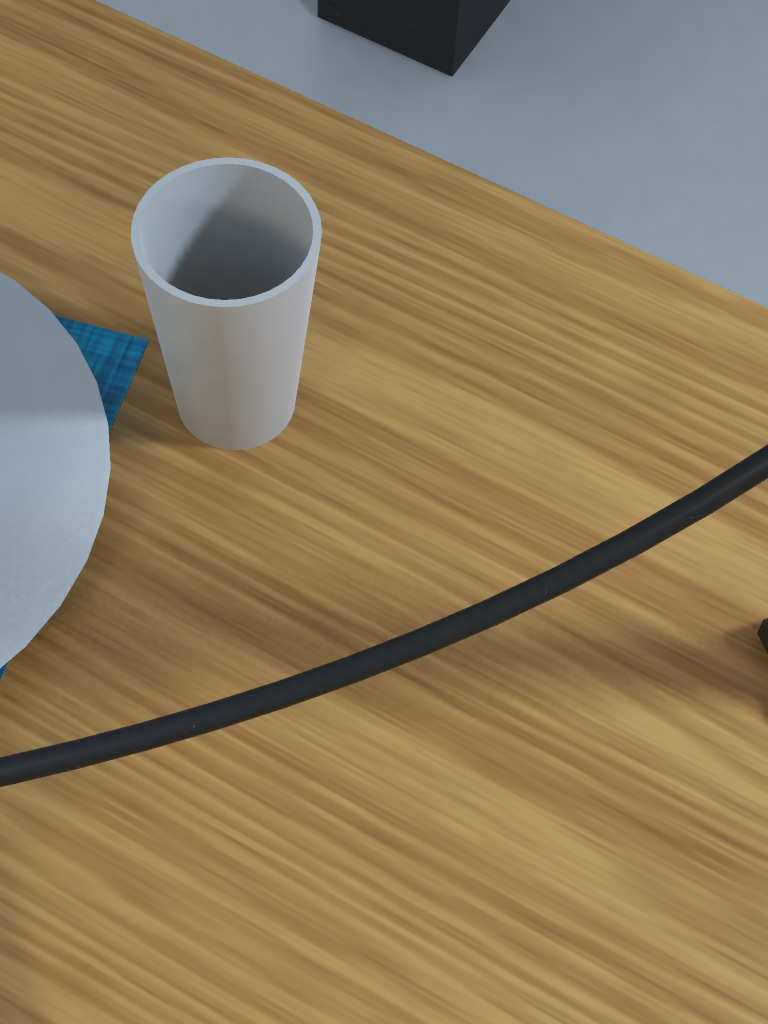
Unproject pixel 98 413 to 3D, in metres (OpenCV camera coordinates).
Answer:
(-0.108, -0.037, 0.725)

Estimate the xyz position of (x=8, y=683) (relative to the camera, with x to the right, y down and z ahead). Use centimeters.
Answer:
(-13.5, 6.2, 68.7)

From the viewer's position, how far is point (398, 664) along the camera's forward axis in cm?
52.3

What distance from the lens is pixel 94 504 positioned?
70.5 cm

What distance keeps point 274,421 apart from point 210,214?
8.4 centimetres

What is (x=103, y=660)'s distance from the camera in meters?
0.692

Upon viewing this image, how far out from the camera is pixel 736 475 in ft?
1.664

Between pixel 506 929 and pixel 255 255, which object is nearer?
pixel 506 929

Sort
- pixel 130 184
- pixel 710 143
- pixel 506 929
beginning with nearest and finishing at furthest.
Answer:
pixel 506 929, pixel 130 184, pixel 710 143

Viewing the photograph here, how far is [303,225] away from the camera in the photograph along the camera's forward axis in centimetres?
67.8

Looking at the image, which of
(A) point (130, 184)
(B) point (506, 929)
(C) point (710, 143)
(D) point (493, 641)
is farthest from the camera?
(C) point (710, 143)

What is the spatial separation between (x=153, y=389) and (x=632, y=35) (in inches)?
50.64

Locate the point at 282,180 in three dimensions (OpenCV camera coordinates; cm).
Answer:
(-3.6, -11.7, 67.5)

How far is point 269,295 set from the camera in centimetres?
64.8

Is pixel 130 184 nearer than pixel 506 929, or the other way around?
pixel 506 929

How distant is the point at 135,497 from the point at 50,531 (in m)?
0.040

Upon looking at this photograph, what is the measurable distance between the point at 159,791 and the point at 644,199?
1.250 metres

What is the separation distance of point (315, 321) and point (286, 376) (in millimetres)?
72

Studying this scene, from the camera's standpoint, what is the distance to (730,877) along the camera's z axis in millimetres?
658

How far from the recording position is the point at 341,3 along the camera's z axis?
6.156 feet

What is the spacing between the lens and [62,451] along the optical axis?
72.1 cm

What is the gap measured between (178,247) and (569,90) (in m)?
1.246
